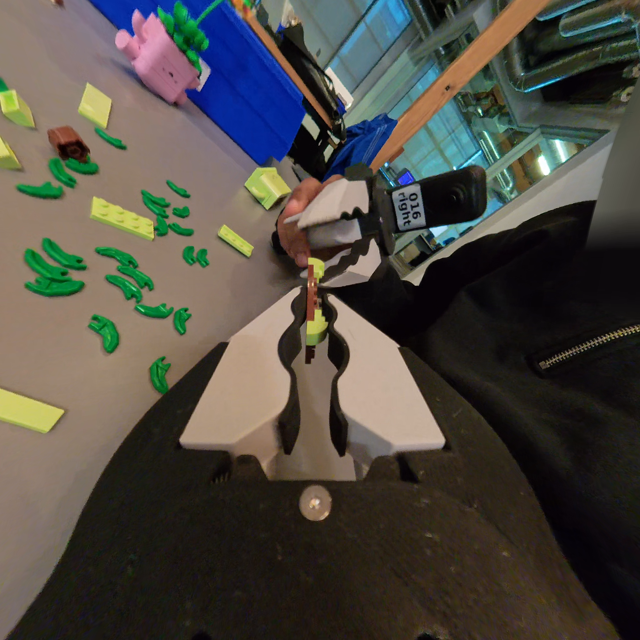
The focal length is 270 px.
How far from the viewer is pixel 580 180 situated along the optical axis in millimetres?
2385

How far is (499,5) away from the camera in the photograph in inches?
106.02

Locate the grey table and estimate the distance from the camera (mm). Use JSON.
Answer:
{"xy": [214, 145], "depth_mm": 342}

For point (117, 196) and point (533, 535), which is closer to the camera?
point (533, 535)

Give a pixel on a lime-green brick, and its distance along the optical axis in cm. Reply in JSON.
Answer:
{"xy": [316, 332], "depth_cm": 12.2}

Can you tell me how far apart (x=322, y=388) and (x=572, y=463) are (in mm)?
166

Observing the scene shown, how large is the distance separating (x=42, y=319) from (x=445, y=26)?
5.878 meters

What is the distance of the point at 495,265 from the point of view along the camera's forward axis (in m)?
0.322

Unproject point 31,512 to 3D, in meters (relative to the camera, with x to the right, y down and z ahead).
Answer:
(-0.089, 0.059, 0.082)

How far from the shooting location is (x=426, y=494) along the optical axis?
0.052m

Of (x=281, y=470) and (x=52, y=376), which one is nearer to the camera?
(x=52, y=376)

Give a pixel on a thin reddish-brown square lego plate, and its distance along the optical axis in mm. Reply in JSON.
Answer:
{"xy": [310, 311], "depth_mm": 127}

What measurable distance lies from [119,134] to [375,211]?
8.53 inches

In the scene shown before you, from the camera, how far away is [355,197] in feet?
0.646

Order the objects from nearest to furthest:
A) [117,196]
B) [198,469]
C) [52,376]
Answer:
[198,469]
[52,376]
[117,196]

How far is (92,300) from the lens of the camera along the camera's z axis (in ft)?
0.425

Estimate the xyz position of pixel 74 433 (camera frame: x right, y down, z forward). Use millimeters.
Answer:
(-91, 42, 99)

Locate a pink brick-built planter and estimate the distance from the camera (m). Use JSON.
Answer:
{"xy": [159, 65], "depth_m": 0.272}

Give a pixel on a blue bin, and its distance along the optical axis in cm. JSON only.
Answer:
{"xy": [249, 86], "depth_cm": 35.2}

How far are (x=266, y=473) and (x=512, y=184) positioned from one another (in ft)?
16.820

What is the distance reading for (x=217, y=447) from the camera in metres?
0.064

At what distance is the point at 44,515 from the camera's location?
84 millimetres
